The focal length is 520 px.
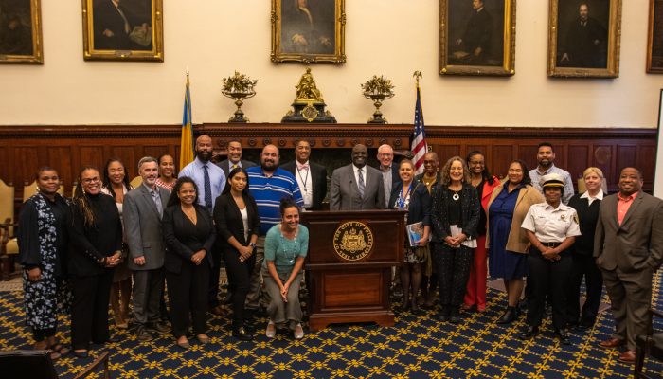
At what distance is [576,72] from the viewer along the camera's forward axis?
29.6 ft

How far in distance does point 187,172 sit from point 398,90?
4.49 meters

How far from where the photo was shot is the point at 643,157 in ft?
30.7

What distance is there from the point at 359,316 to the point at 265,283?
38.0 inches

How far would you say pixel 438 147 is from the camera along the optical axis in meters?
8.89

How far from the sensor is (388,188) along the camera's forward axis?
5840 millimetres

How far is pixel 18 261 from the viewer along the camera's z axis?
4.04 m

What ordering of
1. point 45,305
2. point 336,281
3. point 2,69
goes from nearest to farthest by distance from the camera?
point 45,305 < point 336,281 < point 2,69

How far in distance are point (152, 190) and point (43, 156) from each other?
14.8 ft

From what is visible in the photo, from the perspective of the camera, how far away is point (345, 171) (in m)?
5.59

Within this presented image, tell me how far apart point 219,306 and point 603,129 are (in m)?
7.44

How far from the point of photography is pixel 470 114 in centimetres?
897

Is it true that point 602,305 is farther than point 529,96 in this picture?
No

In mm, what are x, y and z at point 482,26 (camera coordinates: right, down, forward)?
(2561, -2770, 8734)

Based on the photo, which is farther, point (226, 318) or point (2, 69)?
point (2, 69)

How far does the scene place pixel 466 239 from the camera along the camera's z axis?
500cm

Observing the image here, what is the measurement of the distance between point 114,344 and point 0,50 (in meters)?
5.77

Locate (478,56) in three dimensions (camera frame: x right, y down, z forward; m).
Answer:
(2.51, -2.27, 8.79)

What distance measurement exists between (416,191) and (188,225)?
7.38 feet

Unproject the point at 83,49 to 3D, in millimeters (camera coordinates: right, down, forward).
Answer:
(-3846, -2170, 8000)

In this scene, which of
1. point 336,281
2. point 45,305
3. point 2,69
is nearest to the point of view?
point 45,305

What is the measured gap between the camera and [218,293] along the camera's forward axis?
5.99 metres

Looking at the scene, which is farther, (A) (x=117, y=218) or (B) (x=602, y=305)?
(B) (x=602, y=305)
